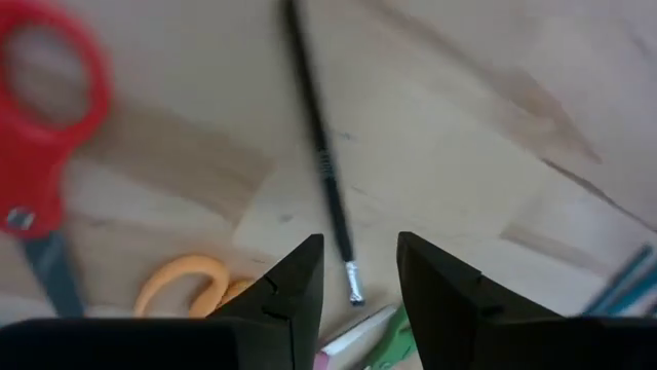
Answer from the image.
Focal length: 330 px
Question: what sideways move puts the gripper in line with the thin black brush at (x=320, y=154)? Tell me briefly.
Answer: 1.4 centimeters to the left, roughly.

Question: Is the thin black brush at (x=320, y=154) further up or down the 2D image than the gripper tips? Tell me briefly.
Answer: In the 2D image, the thin black brush at (x=320, y=154) appears further up.

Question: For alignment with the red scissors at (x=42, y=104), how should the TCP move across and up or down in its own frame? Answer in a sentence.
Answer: Move the gripper 8.8 centimeters to the left and 4.6 centimeters up.

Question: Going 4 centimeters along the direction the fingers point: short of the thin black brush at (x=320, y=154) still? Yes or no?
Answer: no

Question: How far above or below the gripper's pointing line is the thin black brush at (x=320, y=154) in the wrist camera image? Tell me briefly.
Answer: 2.6 centimeters up in the wrist view.

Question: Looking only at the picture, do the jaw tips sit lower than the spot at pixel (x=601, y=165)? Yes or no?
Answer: Yes.

